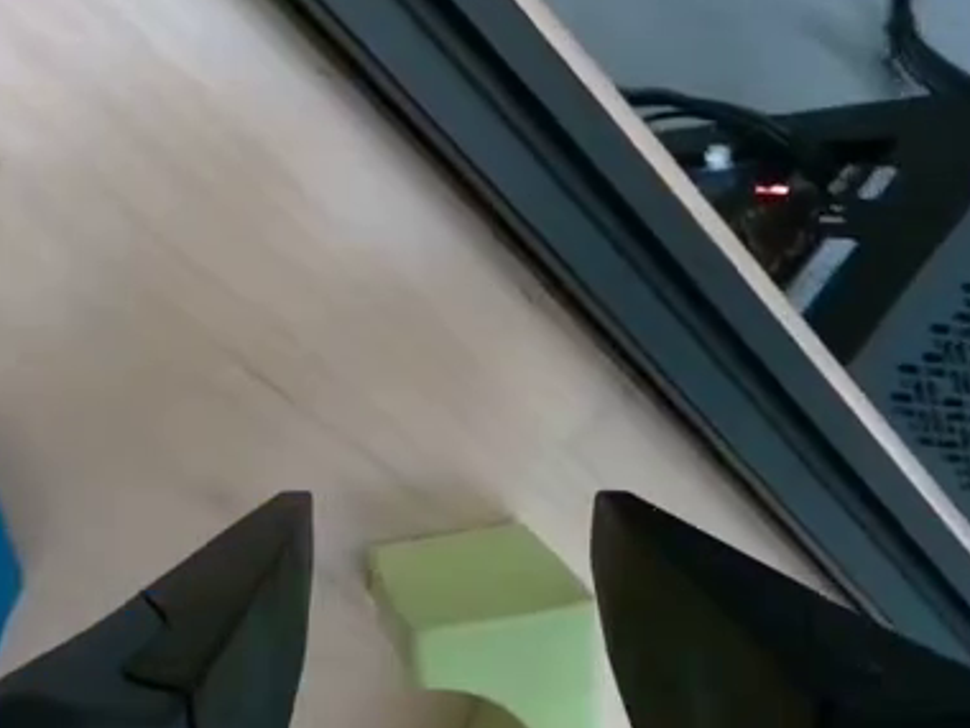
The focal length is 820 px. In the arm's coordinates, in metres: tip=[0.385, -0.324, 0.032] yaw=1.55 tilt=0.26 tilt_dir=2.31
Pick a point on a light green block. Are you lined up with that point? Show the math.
Light green block: pixel (486, 604)
Going straight down, the gripper lands at: (400, 454)
Error right in the picture ~ 0.008 m
Error up in the picture ~ -0.017 m
Picture right, in the arm's axes = (cos(yaw), sin(yaw)) = (cos(1.55), sin(1.55)) = (0.021, 1.000)
Picture up, in the arm's axes = (-sin(yaw), cos(yaw)) = (-1.000, 0.021)
Move = error right * picture right + error up * picture up = 0.008 * (0.021, 1.000) + (-0.017) * (-1.000, 0.021) = (0.017, 0.008) m
Target = tip + move = (0.385, -0.324) + (0.017, 0.008) = (0.402, -0.316) m
Distance to move = sqrt(0.017**2 + 0.008**2) = 0.019 m
Lined up (within 0.02 m)? 0.019 < 0.02, so yes
